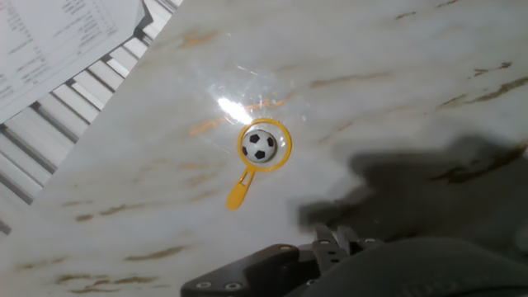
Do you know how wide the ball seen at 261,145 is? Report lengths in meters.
Somewhere near 0.038m.
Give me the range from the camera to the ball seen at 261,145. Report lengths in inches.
About 15.0in.
